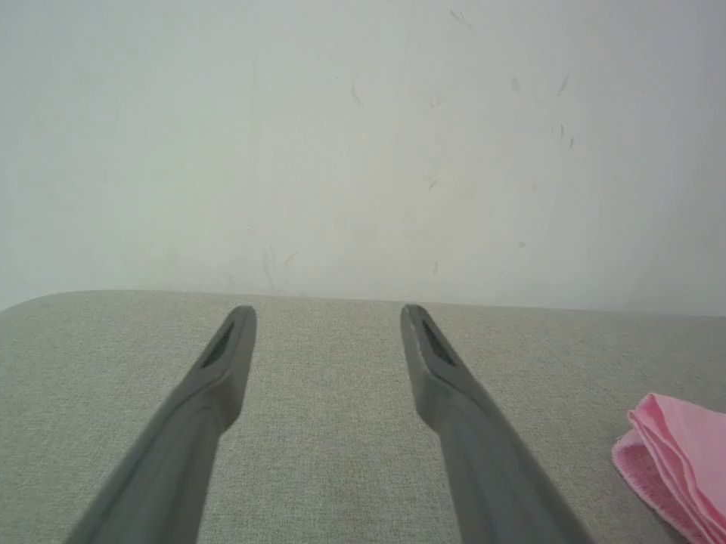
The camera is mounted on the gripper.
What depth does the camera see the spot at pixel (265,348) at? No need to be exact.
338 millimetres.

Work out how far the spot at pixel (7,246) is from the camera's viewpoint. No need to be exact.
538 millimetres.

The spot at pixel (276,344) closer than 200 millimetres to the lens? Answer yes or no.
No.

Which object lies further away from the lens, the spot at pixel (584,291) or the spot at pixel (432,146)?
The spot at pixel (584,291).

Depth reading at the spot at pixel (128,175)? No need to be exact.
501 millimetres.

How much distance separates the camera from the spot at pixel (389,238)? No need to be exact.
567 millimetres.

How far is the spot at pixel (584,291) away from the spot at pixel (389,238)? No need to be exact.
340 millimetres.

